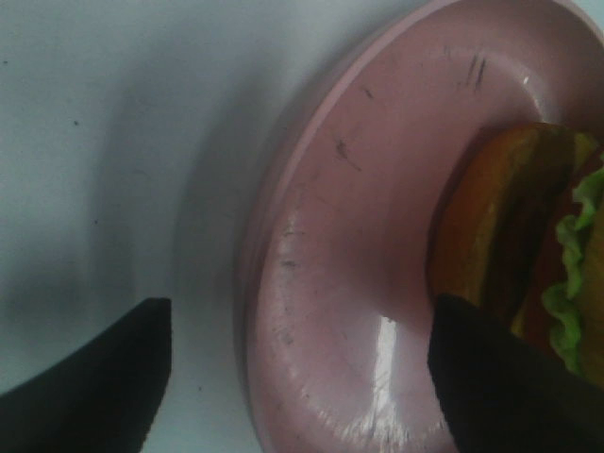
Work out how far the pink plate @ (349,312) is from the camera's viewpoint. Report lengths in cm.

15.5

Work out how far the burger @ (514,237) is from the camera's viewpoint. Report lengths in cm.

16.4

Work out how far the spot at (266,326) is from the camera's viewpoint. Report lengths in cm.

13.9

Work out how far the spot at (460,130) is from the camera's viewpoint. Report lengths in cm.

16.9

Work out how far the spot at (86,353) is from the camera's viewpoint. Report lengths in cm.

8.8

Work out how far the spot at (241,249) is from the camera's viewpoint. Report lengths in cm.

13.3

